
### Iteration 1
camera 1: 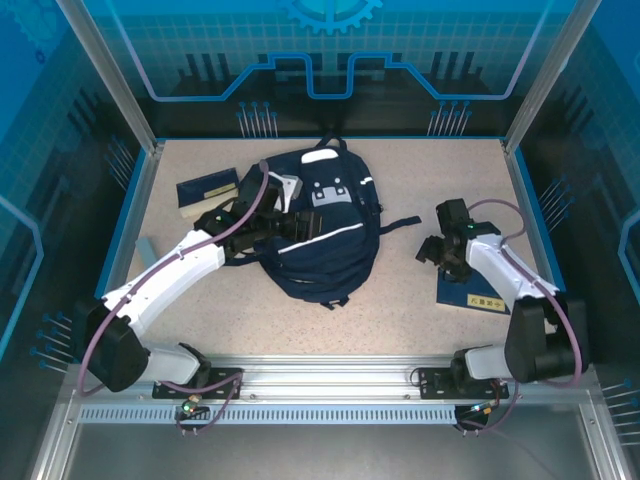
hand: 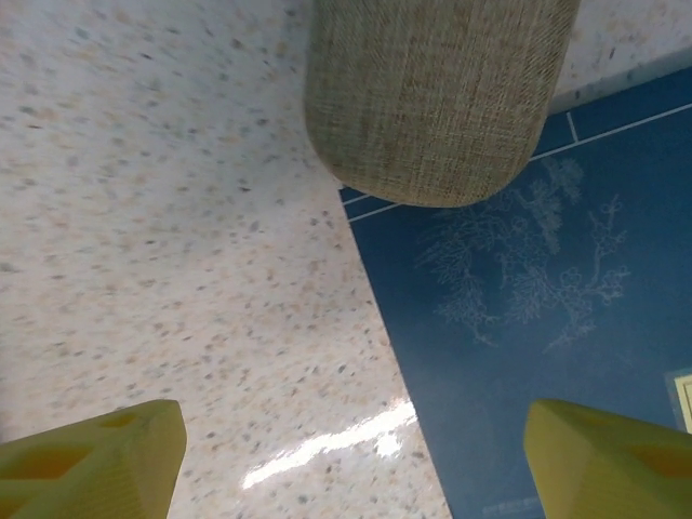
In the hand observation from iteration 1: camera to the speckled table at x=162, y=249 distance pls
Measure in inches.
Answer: 5.9 inches
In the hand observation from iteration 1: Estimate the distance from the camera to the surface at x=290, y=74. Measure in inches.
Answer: 5.2 inches

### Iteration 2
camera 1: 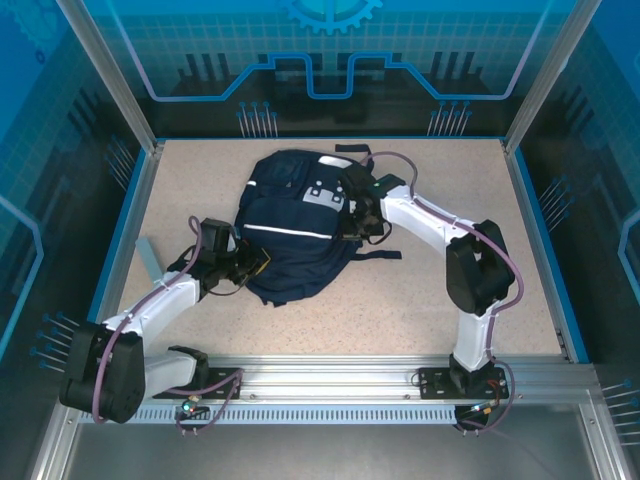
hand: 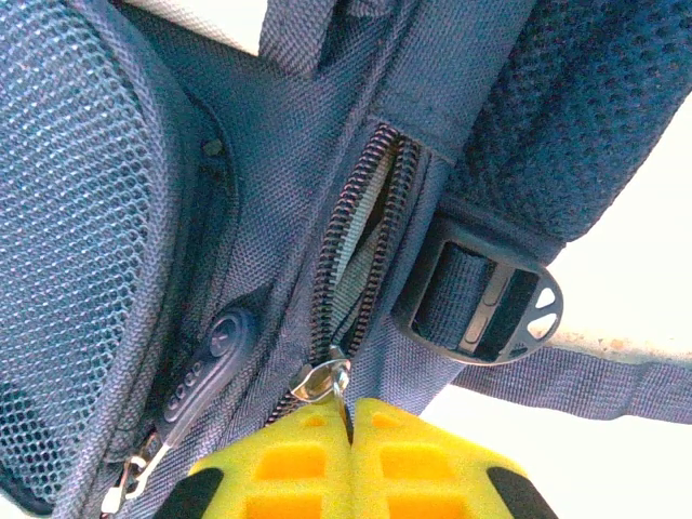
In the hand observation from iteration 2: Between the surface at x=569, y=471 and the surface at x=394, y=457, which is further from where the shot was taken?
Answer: The surface at x=569, y=471
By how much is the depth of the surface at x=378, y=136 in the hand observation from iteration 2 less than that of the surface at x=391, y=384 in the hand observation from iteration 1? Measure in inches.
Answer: 2.8 inches

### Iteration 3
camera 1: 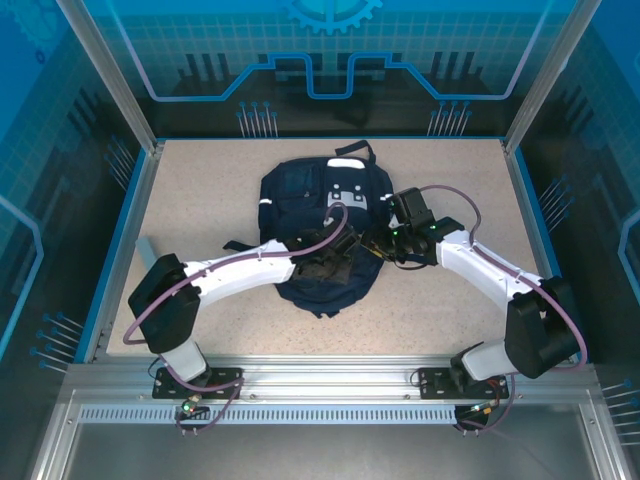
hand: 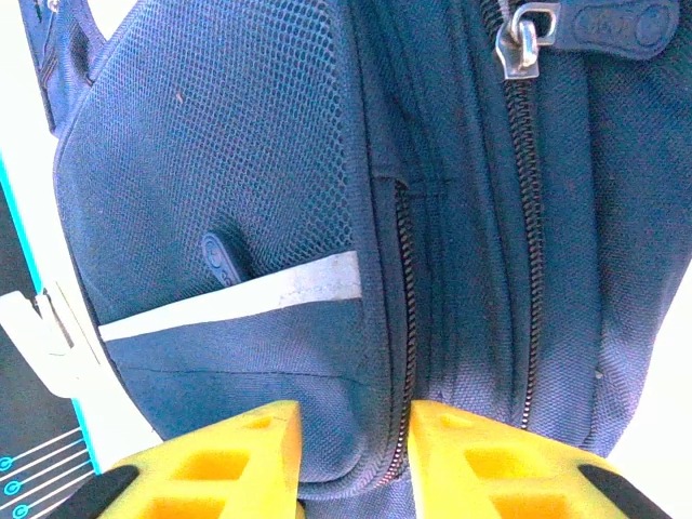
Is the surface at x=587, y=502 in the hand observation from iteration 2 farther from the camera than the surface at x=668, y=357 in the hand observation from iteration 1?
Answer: Yes
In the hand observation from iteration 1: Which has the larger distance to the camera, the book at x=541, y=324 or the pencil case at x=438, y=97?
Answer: The book
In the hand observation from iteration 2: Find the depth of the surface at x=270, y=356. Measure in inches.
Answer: 3.7 inches
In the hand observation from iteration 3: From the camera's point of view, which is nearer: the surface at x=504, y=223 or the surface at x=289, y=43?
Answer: The surface at x=289, y=43
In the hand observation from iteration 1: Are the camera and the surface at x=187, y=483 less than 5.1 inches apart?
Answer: No
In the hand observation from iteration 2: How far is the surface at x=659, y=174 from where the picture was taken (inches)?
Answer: 5.6 inches
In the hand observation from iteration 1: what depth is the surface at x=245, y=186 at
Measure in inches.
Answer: 5.6 inches
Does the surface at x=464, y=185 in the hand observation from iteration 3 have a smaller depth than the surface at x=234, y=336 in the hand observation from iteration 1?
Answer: Yes
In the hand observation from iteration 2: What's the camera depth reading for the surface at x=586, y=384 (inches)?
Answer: 6.4 inches
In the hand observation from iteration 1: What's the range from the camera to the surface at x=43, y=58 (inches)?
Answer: 5.5 inches
